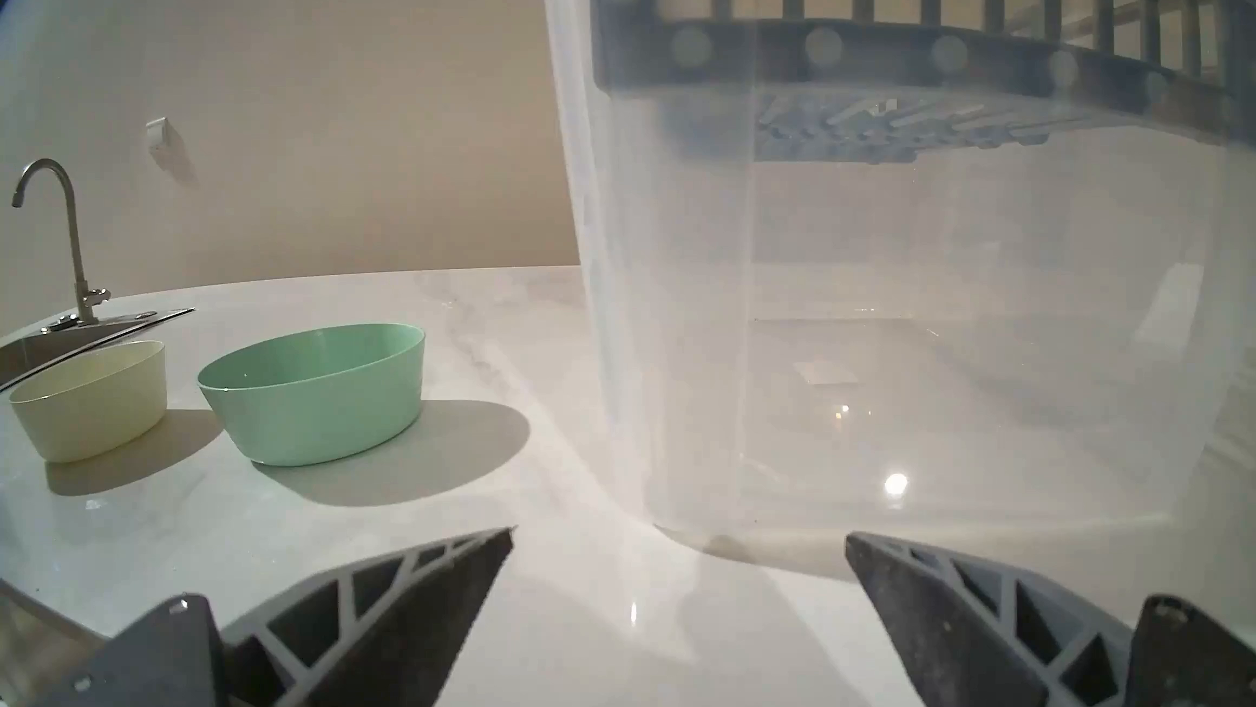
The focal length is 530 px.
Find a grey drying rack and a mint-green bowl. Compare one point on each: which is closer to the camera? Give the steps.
Grey drying rack: at (931, 24), depth ≈ 12.0 cm
Mint-green bowl: at (313, 394), depth ≈ 22.0 cm
Compare the depths: 12.0 < 22.0
Answer: grey drying rack
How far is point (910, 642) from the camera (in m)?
0.086
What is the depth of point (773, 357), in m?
0.159
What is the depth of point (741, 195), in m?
0.138
